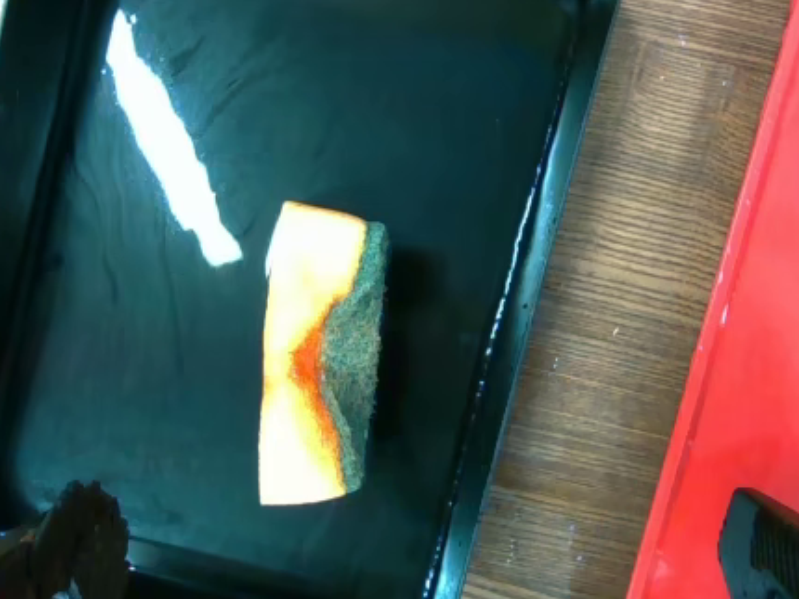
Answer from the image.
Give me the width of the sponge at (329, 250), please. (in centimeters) 3.8 centimeters
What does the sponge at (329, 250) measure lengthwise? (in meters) 0.090 meters
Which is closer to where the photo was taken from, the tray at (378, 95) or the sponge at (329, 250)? the sponge
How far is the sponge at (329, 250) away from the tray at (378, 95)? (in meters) 0.075 meters
